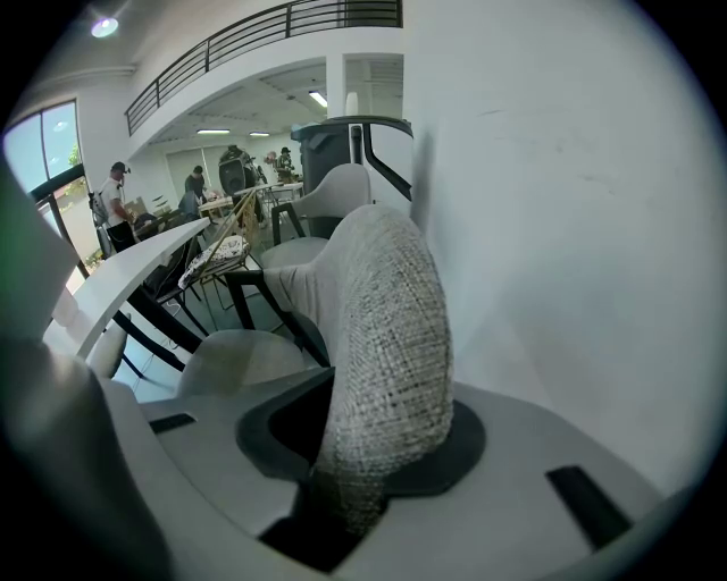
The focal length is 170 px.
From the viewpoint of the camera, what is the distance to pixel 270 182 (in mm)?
1393

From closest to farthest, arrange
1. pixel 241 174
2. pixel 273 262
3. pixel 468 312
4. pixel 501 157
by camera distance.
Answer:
pixel 501 157 → pixel 468 312 → pixel 273 262 → pixel 241 174

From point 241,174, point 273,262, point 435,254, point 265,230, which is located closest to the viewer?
point 273,262

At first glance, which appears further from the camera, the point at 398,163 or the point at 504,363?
the point at 398,163

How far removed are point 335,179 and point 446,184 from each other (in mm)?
523

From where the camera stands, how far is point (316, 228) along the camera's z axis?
3.142 feet

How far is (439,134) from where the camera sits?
0.68 meters

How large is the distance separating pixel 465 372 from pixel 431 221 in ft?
2.58

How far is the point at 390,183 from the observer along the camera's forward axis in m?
0.85

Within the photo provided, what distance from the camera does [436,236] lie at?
83.5cm

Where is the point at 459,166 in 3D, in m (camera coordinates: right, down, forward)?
(0.382, -0.486, 0.551)

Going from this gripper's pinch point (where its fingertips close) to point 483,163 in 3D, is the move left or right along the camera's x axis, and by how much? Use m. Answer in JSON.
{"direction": "right", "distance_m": 0.382}

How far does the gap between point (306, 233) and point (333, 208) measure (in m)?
0.28

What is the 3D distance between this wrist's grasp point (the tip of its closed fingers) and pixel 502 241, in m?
0.49

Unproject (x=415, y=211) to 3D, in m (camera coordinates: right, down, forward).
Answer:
(0.349, -0.519, 1.093)

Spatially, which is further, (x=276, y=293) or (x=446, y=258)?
(x=446, y=258)

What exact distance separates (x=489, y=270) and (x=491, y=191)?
23.6 cm

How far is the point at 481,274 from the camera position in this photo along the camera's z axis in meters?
0.48

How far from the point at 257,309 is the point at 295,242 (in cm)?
64.3

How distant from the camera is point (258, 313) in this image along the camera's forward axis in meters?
1.09

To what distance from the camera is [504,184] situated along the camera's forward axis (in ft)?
1.10

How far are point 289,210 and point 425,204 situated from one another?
809 mm

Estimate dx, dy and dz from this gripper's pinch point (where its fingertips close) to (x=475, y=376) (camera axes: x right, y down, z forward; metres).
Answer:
(0.362, 0.232, 0.350)

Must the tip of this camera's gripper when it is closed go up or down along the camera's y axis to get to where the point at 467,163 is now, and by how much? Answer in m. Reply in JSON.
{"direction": "up", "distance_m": 0.507}

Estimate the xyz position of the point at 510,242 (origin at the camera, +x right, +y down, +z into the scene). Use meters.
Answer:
(0.366, -0.113, 0.345)

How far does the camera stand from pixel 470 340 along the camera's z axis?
0.51 m
